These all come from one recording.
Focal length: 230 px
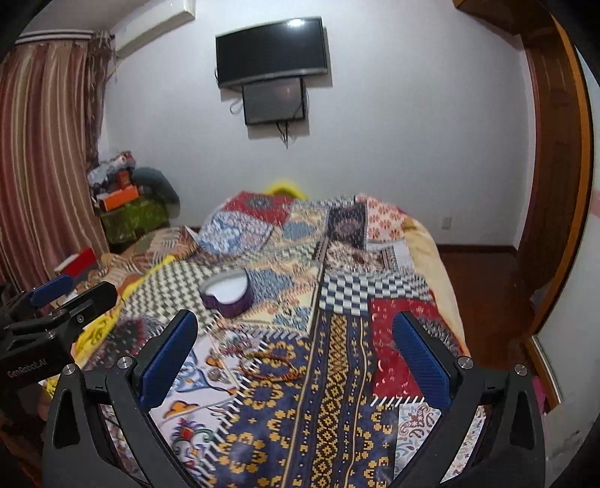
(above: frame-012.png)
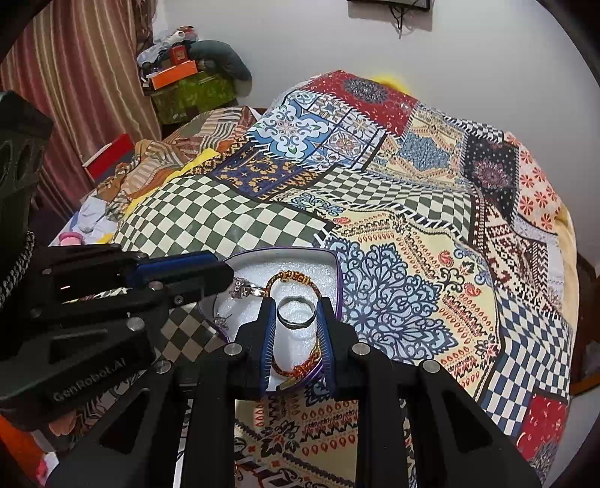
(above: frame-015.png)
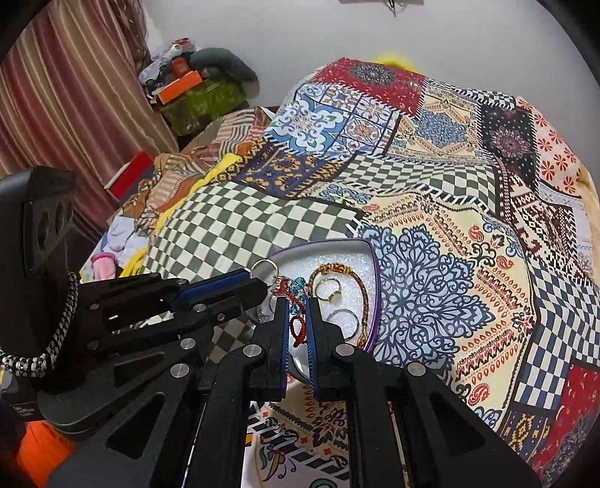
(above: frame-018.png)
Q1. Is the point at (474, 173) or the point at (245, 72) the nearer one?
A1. point at (474, 173)

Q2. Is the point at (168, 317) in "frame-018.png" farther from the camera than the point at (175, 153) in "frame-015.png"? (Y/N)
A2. N.

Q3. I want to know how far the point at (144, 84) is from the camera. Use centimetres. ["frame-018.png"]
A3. 110

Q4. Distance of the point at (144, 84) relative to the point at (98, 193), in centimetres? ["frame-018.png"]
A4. 85

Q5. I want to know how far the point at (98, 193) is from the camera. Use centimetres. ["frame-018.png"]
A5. 118

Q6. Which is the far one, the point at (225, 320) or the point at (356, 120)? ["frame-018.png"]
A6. point at (356, 120)

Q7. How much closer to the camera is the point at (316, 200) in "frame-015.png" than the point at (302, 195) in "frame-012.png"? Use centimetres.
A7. 137

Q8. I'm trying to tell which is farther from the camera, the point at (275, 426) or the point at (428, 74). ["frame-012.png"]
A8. point at (428, 74)

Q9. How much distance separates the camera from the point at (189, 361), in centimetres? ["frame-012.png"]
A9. 26

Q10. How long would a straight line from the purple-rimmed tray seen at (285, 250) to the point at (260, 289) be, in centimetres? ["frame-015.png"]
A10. 3

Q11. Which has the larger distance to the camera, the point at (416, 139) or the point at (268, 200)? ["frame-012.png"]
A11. point at (416, 139)

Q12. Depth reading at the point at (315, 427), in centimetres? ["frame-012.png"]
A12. 18

